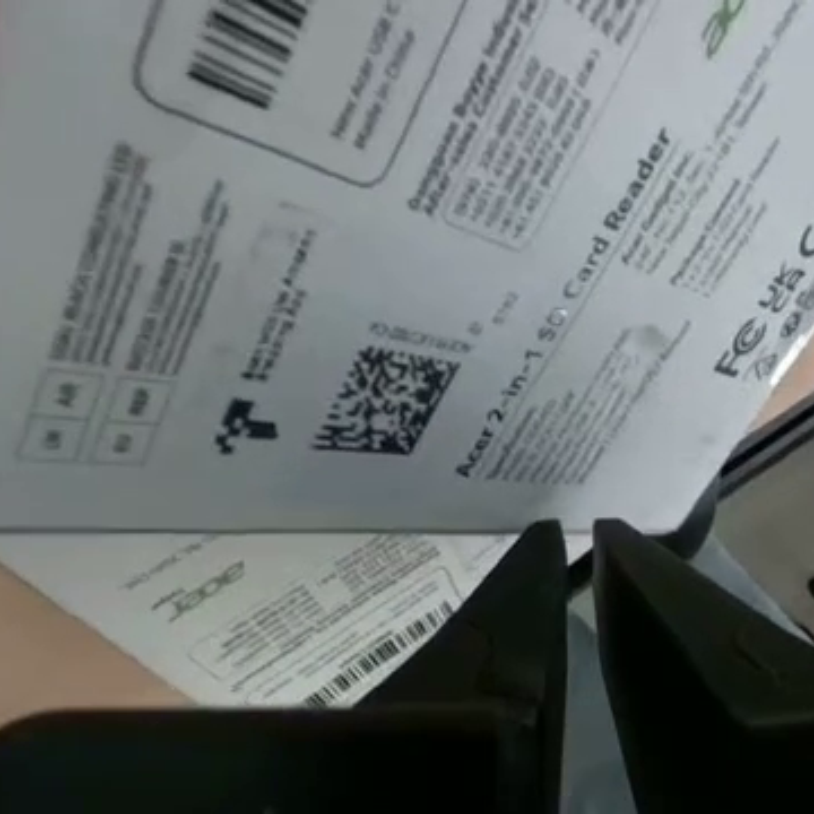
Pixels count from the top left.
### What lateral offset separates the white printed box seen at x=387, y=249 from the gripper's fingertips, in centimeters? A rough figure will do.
left: 2

